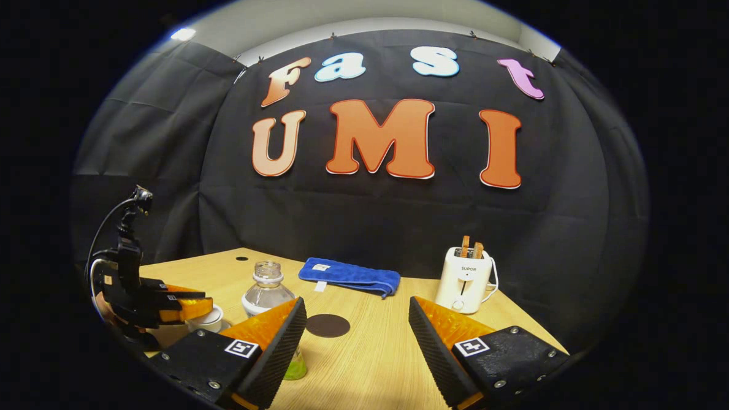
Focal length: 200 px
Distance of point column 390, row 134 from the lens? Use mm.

I'd estimate 566 millimeters.

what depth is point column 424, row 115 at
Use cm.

Point column 424, row 115 sits about 53.2 centimeters away.

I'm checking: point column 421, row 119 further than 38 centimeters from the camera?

yes

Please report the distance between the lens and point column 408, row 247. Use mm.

The depth is 582 millimeters.

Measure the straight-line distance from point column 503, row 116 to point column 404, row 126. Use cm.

approx 34.5 centimeters

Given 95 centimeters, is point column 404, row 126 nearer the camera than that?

yes

